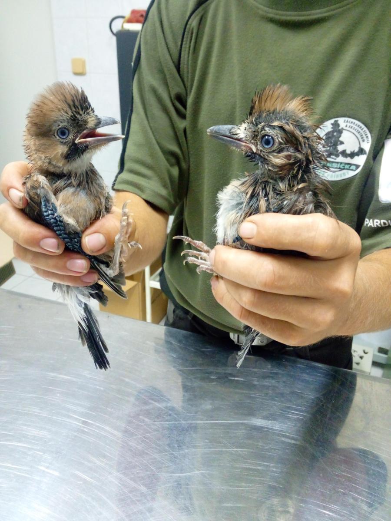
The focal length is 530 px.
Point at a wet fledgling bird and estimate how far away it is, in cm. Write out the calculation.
Pixel: (74, 196)
Edges: (53, 84), (105, 367)
Size in the image = sqrt((105 - 53)**2 + (367 - 84)**2) = 288 px
Real size ~ 20.0 cm
Distance from the camera = focal length * real size / size in the image = 530 * 20.0 / 288 = 36.8 cm
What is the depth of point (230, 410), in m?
0.43
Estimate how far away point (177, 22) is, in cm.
43.5
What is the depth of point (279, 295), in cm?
32.9
